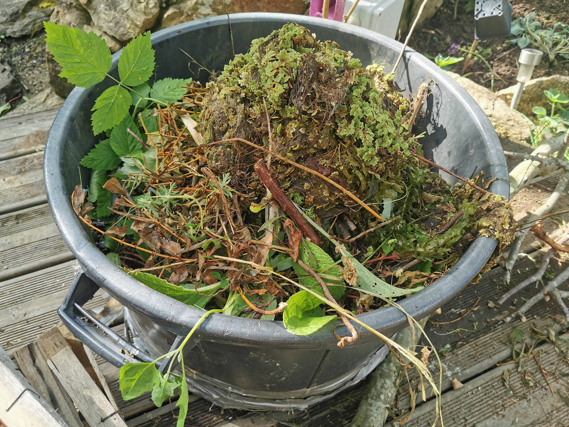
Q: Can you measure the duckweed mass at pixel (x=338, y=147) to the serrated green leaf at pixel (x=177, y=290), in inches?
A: 9.2 inches
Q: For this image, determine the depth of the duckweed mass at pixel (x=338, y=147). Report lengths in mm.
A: 588 millimetres
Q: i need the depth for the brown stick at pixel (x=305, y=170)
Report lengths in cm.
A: 57.4 centimetres
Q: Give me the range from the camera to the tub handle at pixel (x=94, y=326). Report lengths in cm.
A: 59.7 centimetres
